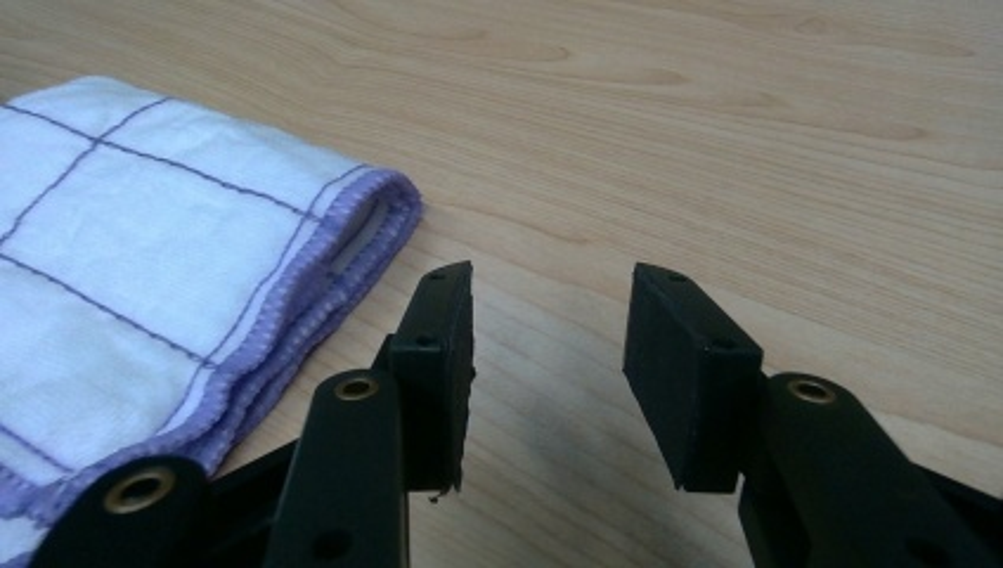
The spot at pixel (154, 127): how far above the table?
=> Approximately 0.030 m
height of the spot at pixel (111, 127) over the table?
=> Approximately 0.030 m
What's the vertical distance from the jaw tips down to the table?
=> Approximately 0.029 m
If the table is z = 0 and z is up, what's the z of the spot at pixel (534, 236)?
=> Approximately 0.000 m
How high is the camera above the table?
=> Approximately 0.125 m
